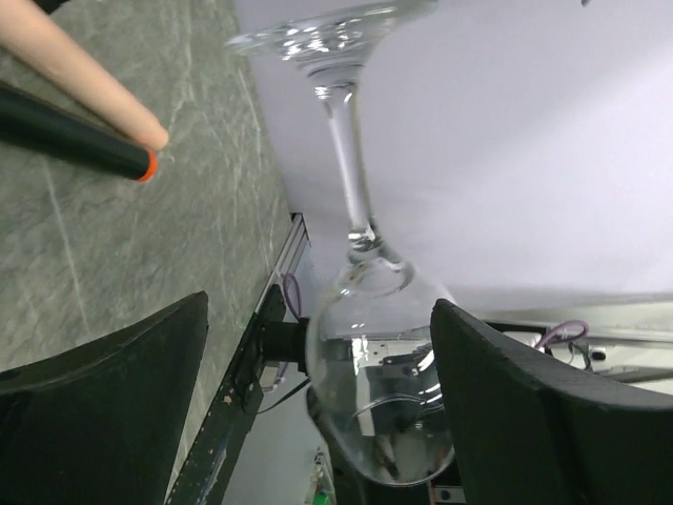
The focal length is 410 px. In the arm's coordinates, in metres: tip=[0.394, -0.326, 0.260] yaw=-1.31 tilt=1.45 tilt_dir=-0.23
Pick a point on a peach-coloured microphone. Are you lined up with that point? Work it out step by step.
Peach-coloured microphone: at (28, 34)
Where the gripper would land, going straight down: left of the image
Gap right in the image ≈ 0.024 m
Gap up in the image ≈ 0.172 m
Image right, in the arm's axes = (cos(yaw), sin(yaw)) = (cos(-1.31), sin(-1.31)) = (0.258, -0.966)
Image up, in the arm's axes = (-sin(yaw), cos(yaw)) = (0.966, 0.258)
Move = gap right * image right + gap up * image up = 0.024 * (0.258, -0.966) + 0.172 * (0.966, 0.258) = (0.172, 0.021) m
Goal = tip + move = (0.394, -0.326) + (0.172, 0.021) = (0.566, -0.305) m
Distance to move = sqrt(0.172^2 + 0.021^2) = 0.173 m
Lined up (within 0.02 m)? 0.173 >= 0.02, so no
